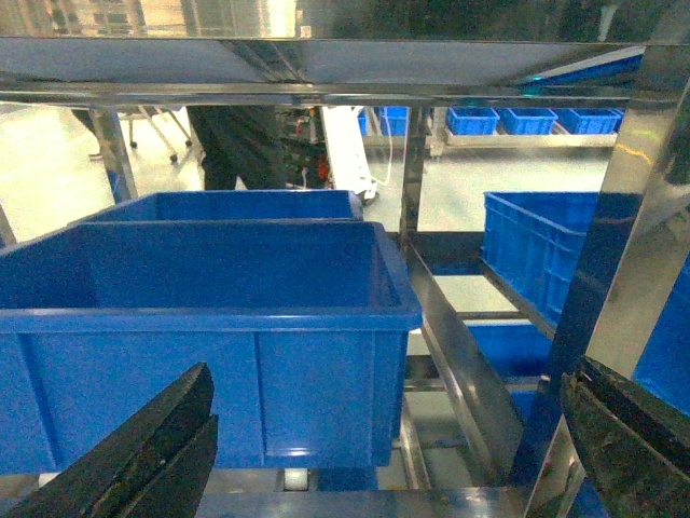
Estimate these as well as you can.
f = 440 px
<question>How much reach is still needed along the approach axis to get level with the blue box at (99, 362)?
a: 0.075 m
b: 0.200 m
c: 0.122 m</question>
<answer>b: 0.200 m</answer>
<question>In which direction and by how much should the end effector translate sideways to align with the blue box at (99, 362)?
a: right: 0.221 m
b: left: 0.221 m</question>
<answer>b: left: 0.221 m</answer>
